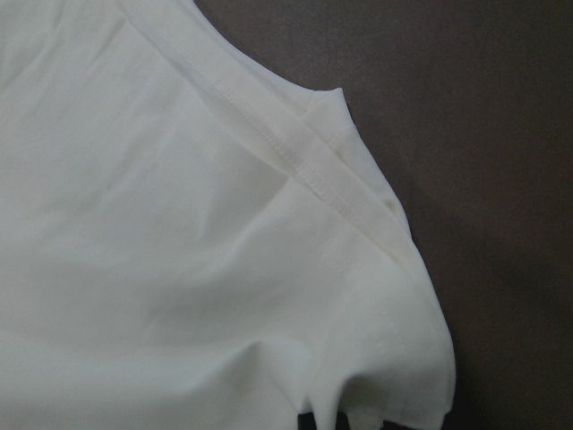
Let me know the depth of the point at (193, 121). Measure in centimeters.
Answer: 22.9 cm
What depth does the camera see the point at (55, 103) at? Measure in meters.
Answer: 0.272 m
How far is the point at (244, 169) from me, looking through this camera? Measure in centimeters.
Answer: 21.1 cm
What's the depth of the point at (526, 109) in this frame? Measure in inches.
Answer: 7.0 in
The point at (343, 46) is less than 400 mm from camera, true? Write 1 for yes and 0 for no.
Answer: 1
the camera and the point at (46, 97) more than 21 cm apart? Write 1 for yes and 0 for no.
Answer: 1
